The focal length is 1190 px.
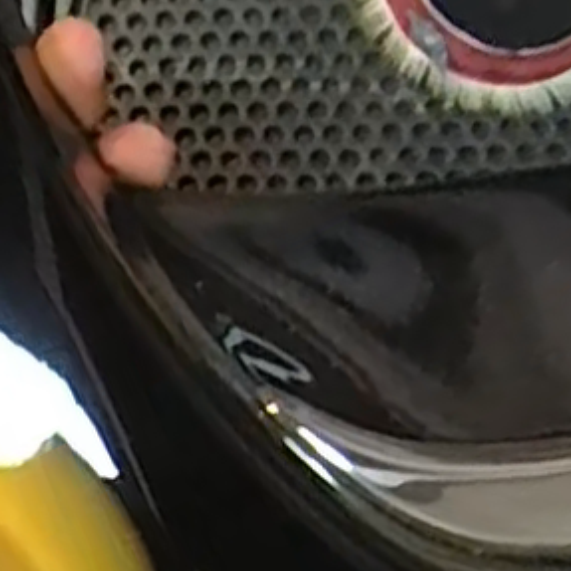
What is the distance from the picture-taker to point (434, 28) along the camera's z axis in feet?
1.425

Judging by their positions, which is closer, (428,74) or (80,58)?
(80,58)

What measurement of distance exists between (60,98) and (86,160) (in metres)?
0.015

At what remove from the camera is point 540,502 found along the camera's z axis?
0.249 metres

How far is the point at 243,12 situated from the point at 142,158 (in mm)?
196

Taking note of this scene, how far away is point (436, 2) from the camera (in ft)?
1.429

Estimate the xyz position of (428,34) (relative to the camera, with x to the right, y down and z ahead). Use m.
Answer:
(0.050, -0.087, 0.435)

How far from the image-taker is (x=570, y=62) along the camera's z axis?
44.5 cm

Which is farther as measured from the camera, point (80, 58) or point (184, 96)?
point (184, 96)

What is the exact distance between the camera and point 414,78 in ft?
1.463

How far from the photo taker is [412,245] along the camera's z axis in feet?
0.878

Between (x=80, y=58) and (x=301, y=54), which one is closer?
(x=80, y=58)

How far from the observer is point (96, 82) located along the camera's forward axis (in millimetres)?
270

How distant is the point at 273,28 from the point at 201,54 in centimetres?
2.8

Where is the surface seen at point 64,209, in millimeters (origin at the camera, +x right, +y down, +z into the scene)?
(-49, -17, 264)

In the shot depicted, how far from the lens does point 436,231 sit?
26.9cm

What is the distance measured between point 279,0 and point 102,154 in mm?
202

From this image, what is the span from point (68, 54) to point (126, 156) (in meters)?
0.025

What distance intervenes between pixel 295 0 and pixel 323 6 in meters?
0.011

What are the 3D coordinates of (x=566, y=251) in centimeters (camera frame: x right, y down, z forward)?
(6.2, -0.7, 27.4)

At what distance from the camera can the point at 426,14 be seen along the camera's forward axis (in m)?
0.434
